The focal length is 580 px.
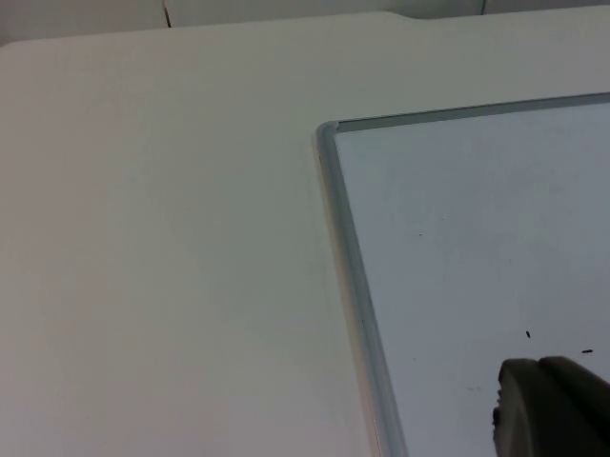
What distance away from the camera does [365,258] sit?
478 millimetres

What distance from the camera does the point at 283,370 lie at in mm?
413

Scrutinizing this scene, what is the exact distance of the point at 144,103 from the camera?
61.4 cm

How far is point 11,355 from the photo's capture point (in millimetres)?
420

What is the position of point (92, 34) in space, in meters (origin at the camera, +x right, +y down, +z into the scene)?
(-0.256, -0.243, 0.701)

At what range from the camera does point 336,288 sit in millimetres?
458

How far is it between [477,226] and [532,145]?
0.409ft

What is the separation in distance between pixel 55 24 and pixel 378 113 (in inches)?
15.41

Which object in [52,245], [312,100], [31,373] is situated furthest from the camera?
[312,100]

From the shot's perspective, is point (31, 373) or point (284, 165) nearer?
point (31, 373)

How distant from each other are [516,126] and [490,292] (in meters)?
0.212

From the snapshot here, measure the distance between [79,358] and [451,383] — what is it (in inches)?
10.31

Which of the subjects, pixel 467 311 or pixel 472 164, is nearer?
pixel 467 311

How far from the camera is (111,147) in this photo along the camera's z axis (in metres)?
0.568

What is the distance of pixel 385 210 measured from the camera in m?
0.512

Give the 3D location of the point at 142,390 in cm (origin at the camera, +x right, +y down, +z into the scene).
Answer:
(-11.4, 10.4, 40.3)

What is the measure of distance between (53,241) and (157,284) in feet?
0.335

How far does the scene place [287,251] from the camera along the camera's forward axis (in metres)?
0.484

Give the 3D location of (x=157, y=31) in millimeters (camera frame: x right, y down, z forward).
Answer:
(-181, -249, 708)

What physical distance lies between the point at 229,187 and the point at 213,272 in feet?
0.325

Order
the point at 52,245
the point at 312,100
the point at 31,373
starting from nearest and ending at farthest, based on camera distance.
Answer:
1. the point at 31,373
2. the point at 52,245
3. the point at 312,100

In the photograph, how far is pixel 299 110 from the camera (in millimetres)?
608
